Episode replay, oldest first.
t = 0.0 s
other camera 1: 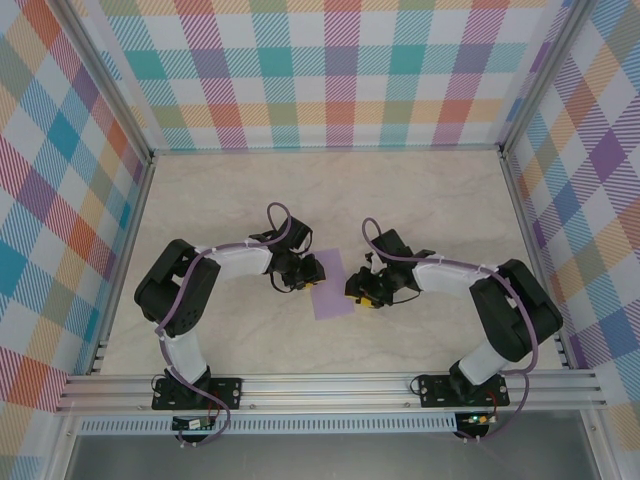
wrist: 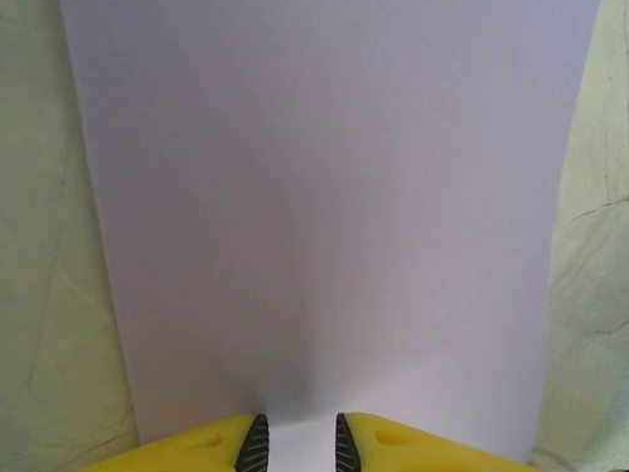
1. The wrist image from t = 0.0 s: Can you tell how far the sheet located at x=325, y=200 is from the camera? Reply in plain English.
Looks like 8.1 centimetres.
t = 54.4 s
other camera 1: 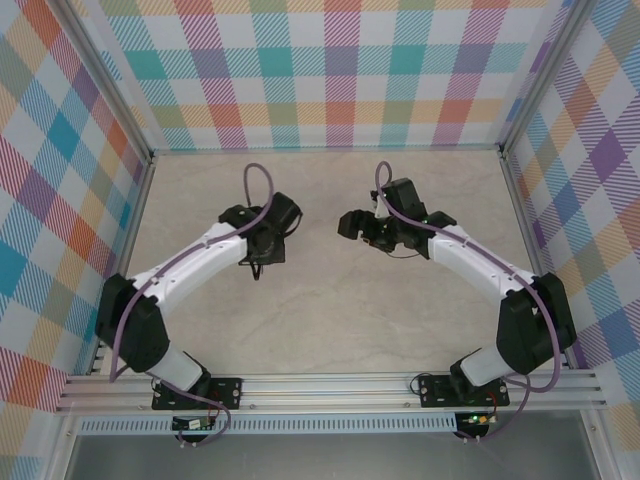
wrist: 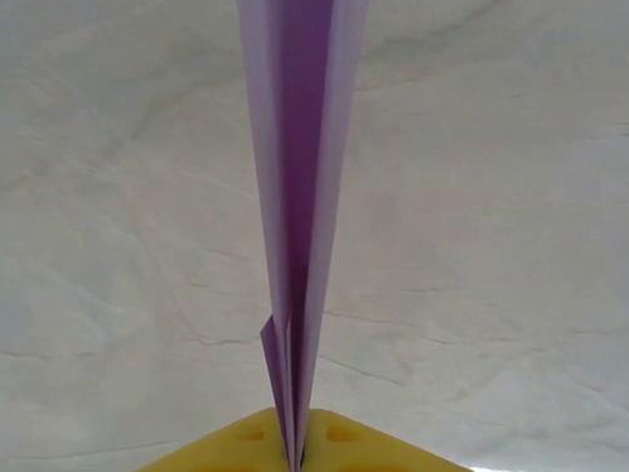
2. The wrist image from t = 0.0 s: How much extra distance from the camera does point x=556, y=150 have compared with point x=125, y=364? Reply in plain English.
I'd say 4.0 centimetres.
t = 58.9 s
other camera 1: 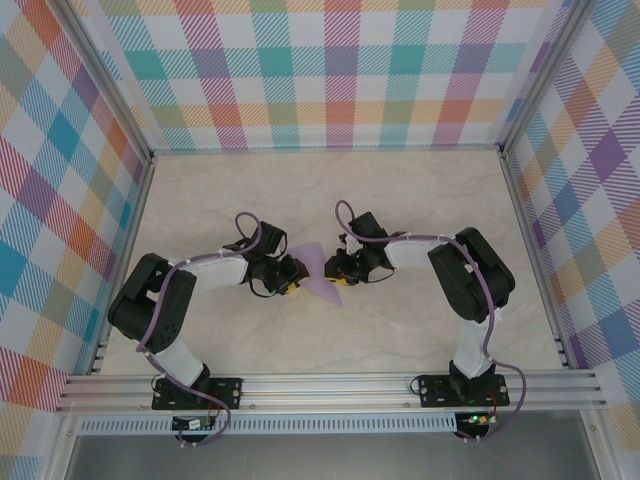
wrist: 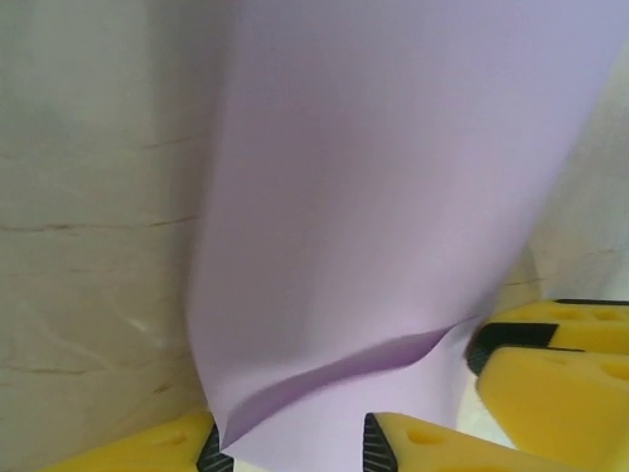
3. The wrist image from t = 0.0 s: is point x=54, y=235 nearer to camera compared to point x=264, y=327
yep
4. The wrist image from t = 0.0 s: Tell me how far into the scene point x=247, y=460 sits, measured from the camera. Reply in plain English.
It's about 7.7 centimetres away.
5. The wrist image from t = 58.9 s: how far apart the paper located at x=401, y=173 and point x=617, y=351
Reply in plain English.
Best guess: 9.3 centimetres.
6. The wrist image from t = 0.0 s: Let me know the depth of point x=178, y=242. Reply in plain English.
6.9 centimetres, roughly.
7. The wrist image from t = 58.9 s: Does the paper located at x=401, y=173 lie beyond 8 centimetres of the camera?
yep
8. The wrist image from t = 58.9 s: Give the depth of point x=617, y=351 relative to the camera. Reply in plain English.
14.2 centimetres.
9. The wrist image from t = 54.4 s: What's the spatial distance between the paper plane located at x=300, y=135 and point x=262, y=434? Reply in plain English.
Around 16.3 centimetres, point to point.
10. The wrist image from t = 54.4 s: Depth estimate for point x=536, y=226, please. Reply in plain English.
21.3 centimetres, roughly.
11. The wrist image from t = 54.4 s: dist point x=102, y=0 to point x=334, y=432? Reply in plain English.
I'd say 22.9 centimetres.
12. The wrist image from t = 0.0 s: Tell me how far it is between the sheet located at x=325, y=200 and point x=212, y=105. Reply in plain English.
It's about 2.5 centimetres.
